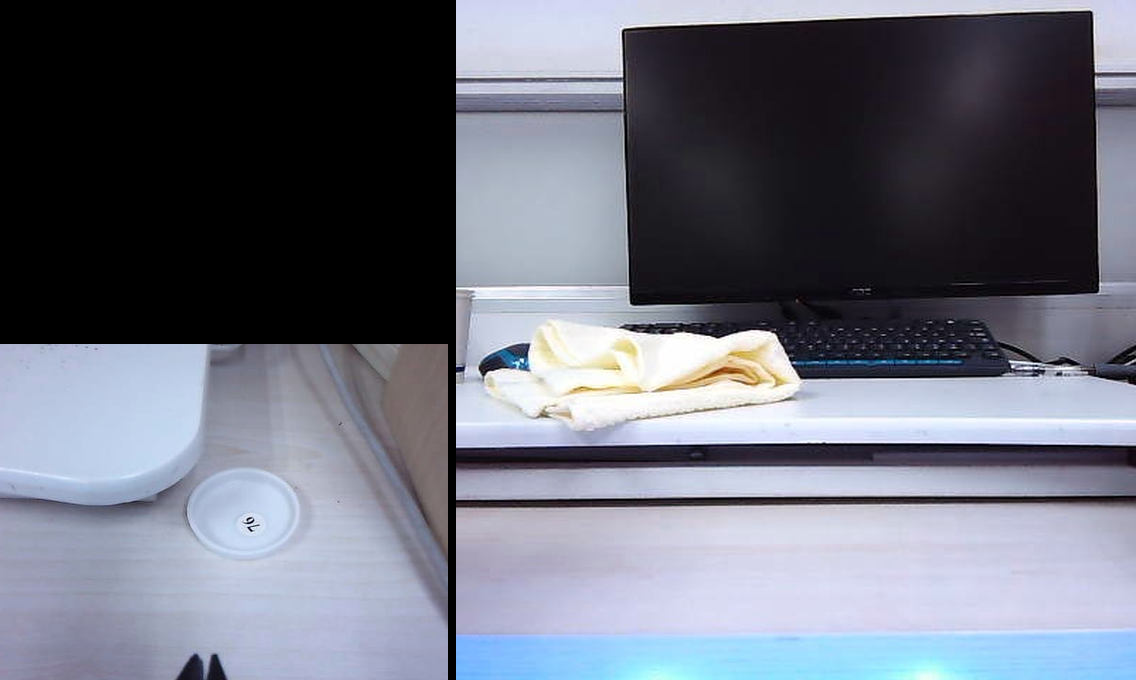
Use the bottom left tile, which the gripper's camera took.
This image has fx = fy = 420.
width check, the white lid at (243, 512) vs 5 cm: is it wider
yes
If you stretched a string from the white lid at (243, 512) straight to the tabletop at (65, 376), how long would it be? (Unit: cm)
13.6 cm
